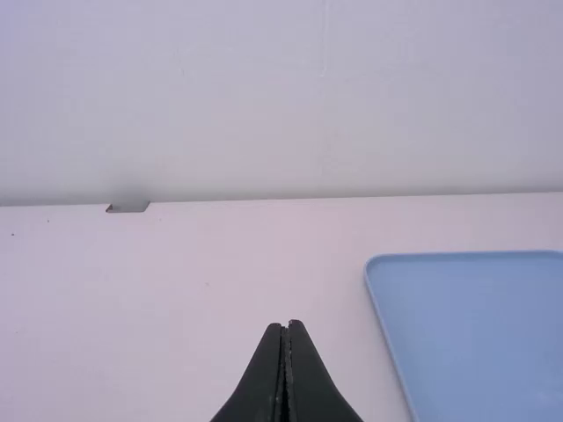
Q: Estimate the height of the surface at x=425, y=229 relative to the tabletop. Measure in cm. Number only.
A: 0.0
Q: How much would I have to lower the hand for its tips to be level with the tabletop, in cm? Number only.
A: 19.7
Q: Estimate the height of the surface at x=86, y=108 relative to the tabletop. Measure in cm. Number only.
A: 15.2
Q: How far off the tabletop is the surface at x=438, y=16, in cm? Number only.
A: 26.7
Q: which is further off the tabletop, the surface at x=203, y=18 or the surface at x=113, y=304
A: surface at x=203, y=18
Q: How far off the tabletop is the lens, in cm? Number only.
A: 27.6
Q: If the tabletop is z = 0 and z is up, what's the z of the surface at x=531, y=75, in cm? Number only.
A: 19.0
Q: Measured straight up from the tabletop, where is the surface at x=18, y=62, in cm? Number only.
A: 21.8
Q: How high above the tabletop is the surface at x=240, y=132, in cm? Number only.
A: 10.9
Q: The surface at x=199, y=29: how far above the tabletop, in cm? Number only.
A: 25.5
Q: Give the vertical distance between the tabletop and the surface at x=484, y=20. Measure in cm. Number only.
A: 26.1
